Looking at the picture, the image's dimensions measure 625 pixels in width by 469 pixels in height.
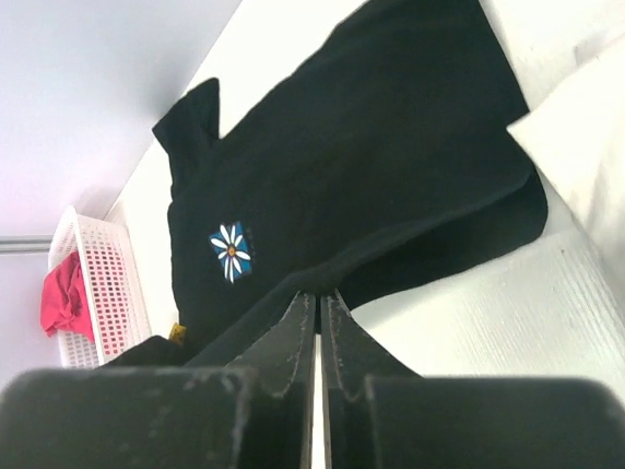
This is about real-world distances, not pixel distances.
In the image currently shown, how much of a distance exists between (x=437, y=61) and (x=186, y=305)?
0.477m

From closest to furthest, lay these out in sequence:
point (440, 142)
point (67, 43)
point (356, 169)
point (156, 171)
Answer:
1. point (440, 142)
2. point (356, 169)
3. point (67, 43)
4. point (156, 171)

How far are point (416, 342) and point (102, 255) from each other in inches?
25.18

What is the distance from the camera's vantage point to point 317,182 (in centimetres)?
46.0

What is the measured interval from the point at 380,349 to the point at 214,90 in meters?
0.600

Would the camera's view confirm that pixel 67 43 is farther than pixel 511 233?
Yes

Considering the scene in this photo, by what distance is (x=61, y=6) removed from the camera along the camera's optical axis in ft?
1.672

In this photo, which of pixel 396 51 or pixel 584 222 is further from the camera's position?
pixel 396 51

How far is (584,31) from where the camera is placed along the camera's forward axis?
28.7cm

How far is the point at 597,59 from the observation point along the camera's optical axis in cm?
23.6

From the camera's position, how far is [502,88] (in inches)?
12.71

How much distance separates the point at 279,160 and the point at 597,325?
361 mm

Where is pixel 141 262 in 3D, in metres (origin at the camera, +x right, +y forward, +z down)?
(-0.330, 0.828, 0.055)

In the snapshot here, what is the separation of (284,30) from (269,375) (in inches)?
20.38

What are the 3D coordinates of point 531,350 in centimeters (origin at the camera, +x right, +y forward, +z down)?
(16.4, 31.1, 8.7)

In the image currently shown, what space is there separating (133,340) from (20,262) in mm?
371

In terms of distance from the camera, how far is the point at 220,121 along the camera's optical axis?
62.0cm

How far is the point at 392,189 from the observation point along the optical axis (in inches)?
15.76

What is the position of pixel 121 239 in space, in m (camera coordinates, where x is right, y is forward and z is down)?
(-0.378, 0.852, 0.011)

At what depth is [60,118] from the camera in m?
0.663

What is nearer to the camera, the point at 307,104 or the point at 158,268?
the point at 307,104

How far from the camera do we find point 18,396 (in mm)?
34

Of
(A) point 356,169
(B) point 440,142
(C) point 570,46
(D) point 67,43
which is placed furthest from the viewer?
(D) point 67,43
